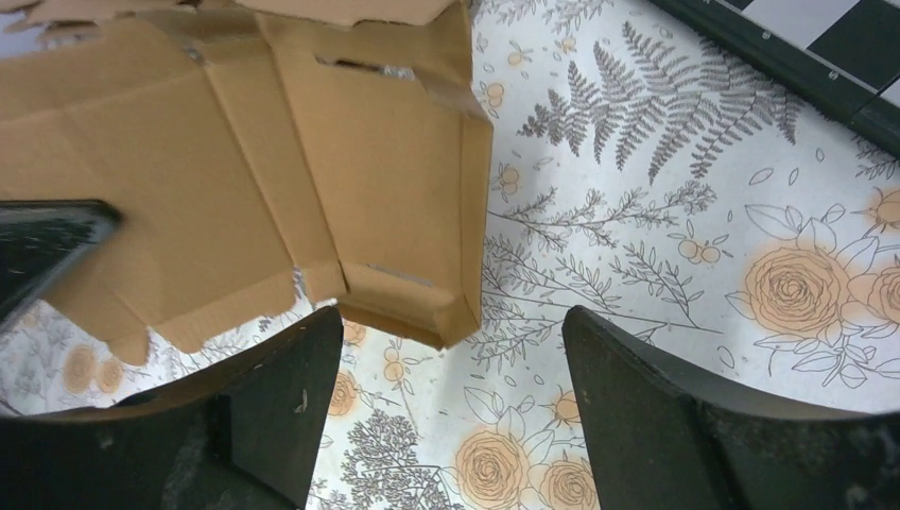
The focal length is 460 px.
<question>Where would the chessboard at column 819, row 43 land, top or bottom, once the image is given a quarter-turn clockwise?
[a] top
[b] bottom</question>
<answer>b</answer>
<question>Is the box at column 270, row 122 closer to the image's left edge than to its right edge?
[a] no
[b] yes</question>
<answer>b</answer>
